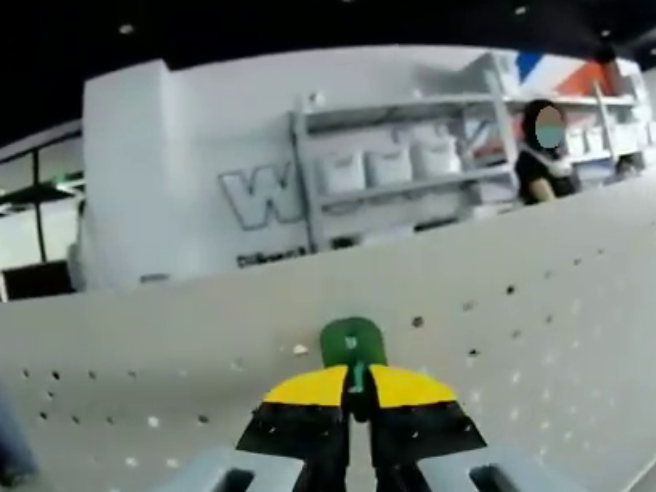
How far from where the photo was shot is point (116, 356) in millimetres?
126

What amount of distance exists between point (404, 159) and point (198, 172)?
5.081ft

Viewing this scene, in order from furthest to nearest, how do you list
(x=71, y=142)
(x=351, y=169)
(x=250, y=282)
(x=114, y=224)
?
(x=71, y=142), (x=114, y=224), (x=351, y=169), (x=250, y=282)

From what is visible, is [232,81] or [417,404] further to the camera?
[232,81]

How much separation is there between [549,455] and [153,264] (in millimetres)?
2483

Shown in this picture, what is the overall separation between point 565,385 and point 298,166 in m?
2.558

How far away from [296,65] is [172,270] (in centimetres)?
187.9

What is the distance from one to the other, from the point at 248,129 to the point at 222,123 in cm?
21.9

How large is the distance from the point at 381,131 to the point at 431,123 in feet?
1.568

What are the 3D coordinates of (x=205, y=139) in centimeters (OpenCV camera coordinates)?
(-98.0, -81.3, 247.2)

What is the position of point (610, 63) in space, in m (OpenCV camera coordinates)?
(3.786, -2.339, 2.906)

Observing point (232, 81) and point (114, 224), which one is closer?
point (114, 224)

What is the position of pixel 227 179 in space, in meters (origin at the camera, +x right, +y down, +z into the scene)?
(-0.778, -0.497, 2.517)

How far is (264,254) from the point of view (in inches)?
102.27

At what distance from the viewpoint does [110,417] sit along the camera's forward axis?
127 mm

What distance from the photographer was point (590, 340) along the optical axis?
0.162 meters

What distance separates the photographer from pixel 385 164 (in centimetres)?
206.6

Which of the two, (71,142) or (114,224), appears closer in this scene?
(114,224)

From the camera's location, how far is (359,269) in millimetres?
138

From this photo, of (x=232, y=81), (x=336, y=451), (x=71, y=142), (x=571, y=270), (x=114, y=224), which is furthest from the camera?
(x=71, y=142)

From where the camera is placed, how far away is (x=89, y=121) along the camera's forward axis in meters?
2.079

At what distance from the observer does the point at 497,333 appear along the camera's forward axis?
150mm

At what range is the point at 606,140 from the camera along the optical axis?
2477 mm
